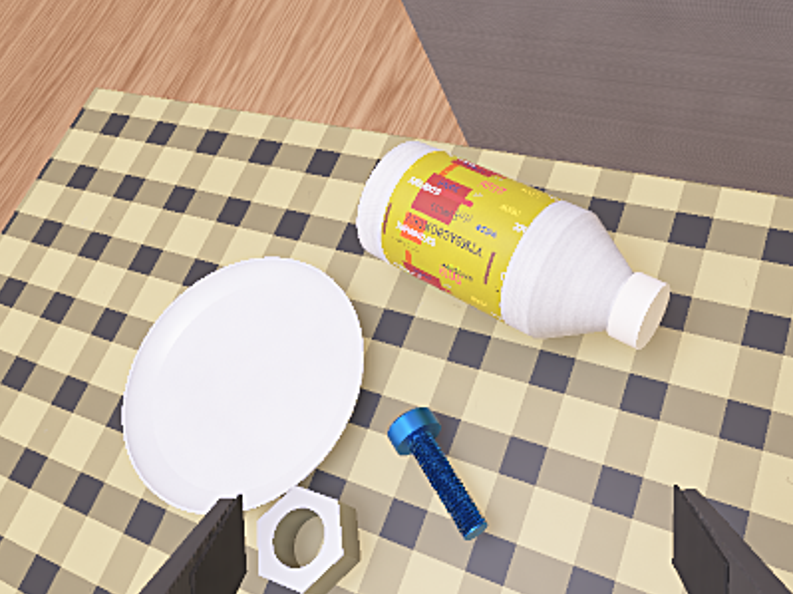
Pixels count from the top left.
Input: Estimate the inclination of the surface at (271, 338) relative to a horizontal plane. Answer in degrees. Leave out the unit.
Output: 0
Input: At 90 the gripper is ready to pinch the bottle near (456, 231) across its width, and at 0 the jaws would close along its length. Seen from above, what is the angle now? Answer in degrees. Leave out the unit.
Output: 35
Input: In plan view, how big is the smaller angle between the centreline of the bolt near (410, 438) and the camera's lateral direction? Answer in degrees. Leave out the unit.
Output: 59
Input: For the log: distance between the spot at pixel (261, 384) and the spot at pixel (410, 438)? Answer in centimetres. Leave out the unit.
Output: 9.5
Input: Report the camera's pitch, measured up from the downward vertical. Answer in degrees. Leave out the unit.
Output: 32
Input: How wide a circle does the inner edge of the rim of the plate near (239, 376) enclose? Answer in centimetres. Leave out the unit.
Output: 13.1
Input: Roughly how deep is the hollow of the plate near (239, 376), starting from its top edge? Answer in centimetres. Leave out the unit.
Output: 0.8
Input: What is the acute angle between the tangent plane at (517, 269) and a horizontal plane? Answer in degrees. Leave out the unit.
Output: 30
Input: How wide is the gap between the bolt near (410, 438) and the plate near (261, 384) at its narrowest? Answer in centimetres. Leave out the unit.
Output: 2.3
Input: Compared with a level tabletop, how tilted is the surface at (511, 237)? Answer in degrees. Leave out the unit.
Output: 9
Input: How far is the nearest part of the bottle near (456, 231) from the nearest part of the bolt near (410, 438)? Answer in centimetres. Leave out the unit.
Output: 5.0
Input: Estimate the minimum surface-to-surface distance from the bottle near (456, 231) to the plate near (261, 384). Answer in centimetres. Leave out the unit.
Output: 2.5
